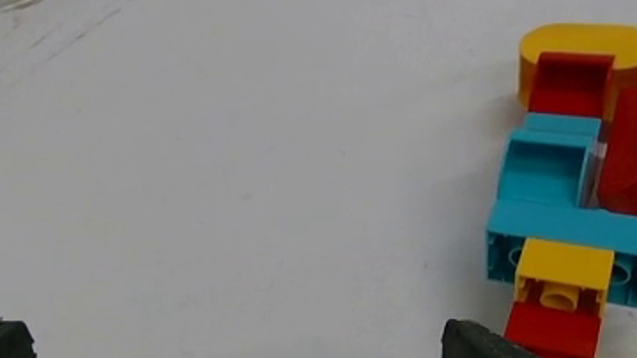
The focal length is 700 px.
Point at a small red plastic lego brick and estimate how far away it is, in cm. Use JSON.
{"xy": [568, 82], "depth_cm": 31.2}
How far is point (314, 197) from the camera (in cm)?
39.0
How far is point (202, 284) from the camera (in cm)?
38.0
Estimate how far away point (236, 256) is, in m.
0.383
